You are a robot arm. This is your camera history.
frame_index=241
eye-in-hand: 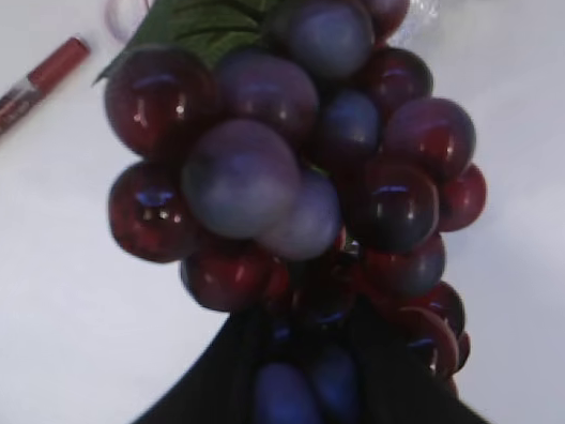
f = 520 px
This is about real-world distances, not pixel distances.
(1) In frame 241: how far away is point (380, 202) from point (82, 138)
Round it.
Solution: Approximately 10 inches.
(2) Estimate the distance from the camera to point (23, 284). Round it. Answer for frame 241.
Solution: That's 13 inches.
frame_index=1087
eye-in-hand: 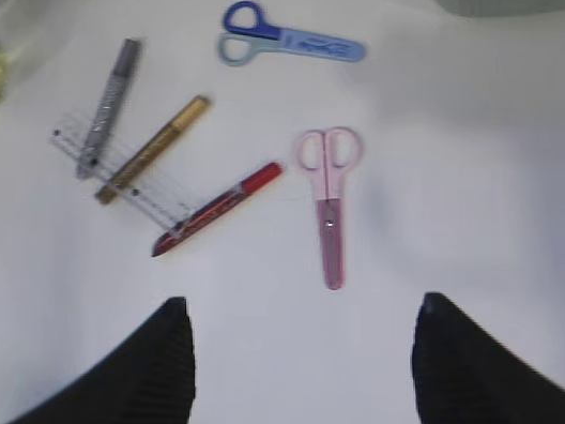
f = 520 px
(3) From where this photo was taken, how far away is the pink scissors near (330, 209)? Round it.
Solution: 16 inches.
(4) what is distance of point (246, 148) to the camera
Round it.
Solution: Looks like 17 inches.
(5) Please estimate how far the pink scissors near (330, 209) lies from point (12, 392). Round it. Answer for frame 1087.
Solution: I get 14 inches.
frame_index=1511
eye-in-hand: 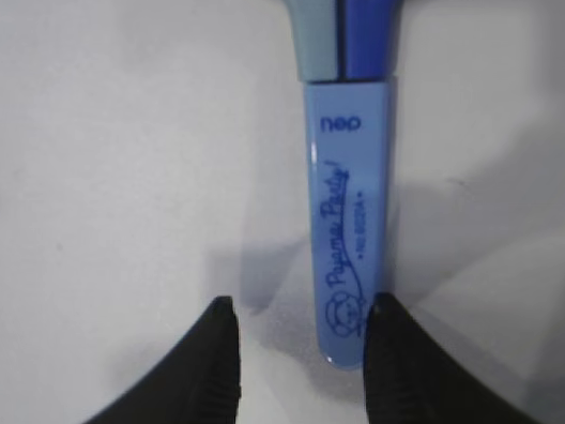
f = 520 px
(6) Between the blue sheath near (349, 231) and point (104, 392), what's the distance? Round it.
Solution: Roughly 3 inches.
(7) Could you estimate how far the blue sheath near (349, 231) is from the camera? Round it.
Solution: Depth: 5 inches.
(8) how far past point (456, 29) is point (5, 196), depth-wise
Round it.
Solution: Roughly 1 inch.
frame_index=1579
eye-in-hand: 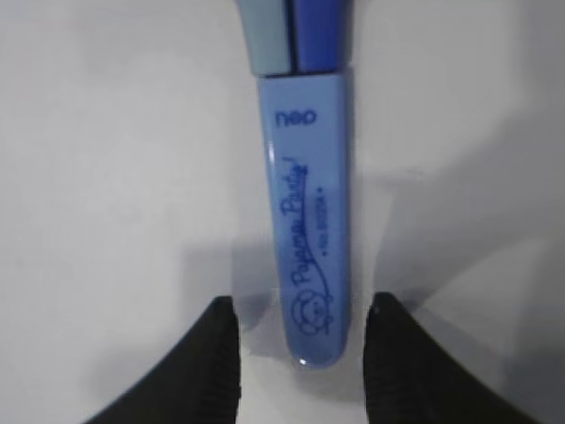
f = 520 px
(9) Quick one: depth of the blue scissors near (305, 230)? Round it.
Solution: 5 inches, roughly.
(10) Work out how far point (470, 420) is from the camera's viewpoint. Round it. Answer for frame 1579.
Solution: Estimated at 3 inches.
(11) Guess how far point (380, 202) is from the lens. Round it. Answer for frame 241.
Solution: Around 4 inches.
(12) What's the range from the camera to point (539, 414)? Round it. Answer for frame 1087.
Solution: About 3 inches.
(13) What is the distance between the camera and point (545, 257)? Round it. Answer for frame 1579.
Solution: 5 inches, roughly.
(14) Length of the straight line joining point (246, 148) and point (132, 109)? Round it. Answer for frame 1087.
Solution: It's about 5 inches.
